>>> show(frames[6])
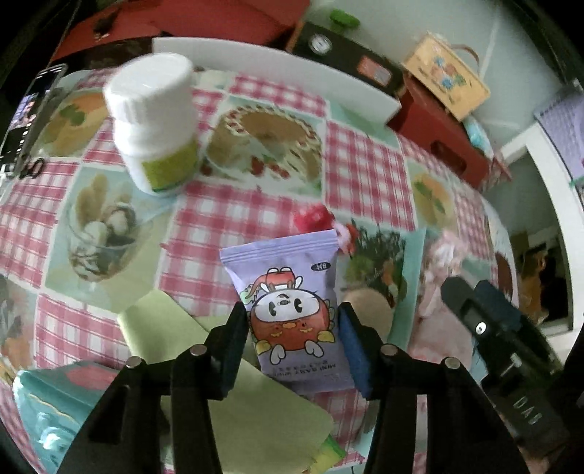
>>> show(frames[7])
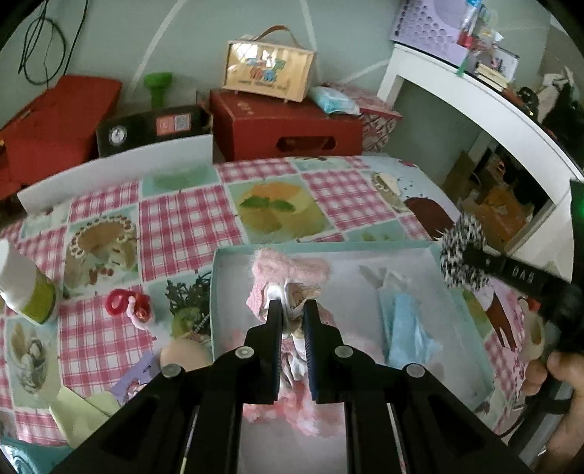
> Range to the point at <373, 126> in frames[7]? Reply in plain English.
The depth is 59.7 cm.
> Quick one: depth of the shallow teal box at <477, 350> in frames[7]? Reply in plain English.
Depth: 20.9 cm.
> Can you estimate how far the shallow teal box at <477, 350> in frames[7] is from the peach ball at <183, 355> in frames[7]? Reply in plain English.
They're about 34.2 cm apart.
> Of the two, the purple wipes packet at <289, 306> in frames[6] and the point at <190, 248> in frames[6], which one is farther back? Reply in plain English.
The point at <190, 248> in frames[6], it's more distant.
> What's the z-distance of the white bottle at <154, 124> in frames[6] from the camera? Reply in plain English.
Its depth is about 8.5 cm.
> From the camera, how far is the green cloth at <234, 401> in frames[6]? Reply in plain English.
That's 11.1 cm.
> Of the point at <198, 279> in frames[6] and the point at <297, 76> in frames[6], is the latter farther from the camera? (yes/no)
Yes.
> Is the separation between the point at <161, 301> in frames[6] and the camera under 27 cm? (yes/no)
Yes.
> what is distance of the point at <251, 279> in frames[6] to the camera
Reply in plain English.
Roughly 11.1 cm.
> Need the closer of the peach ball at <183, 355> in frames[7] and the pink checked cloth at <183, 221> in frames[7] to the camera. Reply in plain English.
That would be the peach ball.
